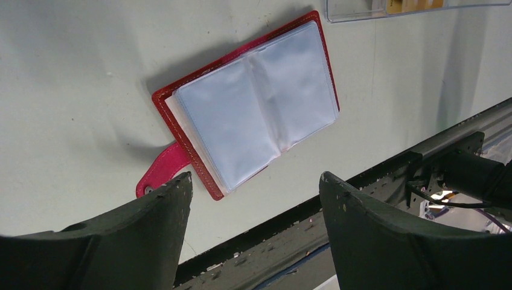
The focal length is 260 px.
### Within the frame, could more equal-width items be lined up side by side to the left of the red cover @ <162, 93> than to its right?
No

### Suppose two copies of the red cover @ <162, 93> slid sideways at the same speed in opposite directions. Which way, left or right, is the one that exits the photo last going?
Right

